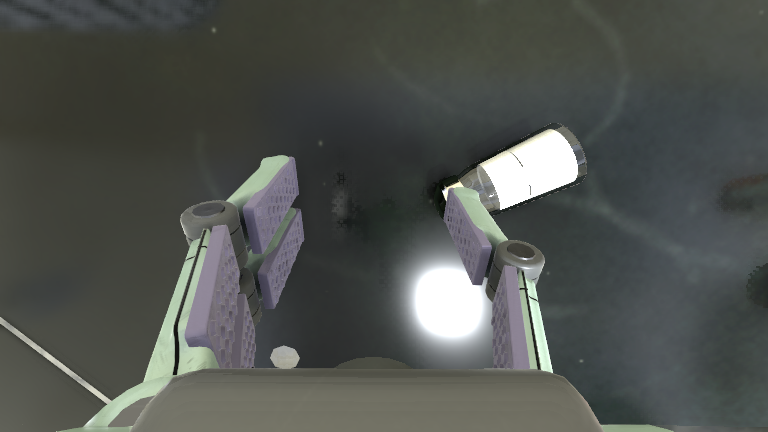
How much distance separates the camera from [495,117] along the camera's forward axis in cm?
20.9

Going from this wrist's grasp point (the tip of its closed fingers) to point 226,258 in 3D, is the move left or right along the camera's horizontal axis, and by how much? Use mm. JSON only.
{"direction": "left", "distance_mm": 36}

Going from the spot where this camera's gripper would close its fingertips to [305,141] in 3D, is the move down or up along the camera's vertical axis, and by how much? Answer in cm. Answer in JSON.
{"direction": "up", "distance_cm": 5.4}

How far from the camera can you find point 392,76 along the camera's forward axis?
208 millimetres

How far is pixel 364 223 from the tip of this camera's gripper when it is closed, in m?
0.087

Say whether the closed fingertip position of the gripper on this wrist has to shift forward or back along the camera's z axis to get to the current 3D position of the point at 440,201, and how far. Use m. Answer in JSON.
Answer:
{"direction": "forward", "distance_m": 0.057}

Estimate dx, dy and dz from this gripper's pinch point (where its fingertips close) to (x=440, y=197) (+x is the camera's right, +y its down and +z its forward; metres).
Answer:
(0.040, -0.013, 0.057)

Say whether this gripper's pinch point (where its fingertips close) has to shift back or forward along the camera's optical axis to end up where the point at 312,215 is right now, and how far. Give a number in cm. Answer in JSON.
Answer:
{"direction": "forward", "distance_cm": 8.7}

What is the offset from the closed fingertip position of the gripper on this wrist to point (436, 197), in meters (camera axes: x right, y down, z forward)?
(0.038, -0.013, 0.061)

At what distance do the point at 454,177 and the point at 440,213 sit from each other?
2.4 centimetres

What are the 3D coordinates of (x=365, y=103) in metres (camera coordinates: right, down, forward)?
(-0.013, -0.078, 0.210)

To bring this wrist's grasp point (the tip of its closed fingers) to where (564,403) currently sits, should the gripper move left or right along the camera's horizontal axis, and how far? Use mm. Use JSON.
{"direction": "right", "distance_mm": 17}

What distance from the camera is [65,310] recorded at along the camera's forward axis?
9.12 inches

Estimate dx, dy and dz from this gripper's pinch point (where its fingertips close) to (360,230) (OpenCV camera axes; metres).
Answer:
(-0.012, 0.009, 0.087)

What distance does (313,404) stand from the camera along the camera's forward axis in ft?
0.065

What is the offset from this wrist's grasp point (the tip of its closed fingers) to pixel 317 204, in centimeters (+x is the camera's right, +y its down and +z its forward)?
(-4.4, -0.9, 8.6)

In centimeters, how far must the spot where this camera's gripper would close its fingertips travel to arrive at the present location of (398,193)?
8.7

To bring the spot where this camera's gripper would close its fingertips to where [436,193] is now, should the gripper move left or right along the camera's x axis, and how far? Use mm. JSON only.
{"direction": "right", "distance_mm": 39}
